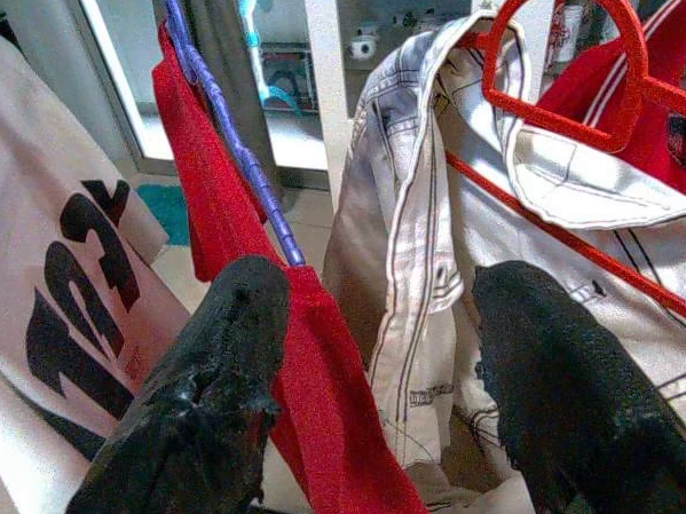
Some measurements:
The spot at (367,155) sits 352 mm from the camera.
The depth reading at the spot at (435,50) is 230 mm.
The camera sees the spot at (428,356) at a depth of 296 mm.
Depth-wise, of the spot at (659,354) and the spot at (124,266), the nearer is the spot at (659,354).
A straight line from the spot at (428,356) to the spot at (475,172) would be 119 mm long.
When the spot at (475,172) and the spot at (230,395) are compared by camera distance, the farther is the spot at (475,172).
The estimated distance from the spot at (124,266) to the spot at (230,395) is 389 mm.
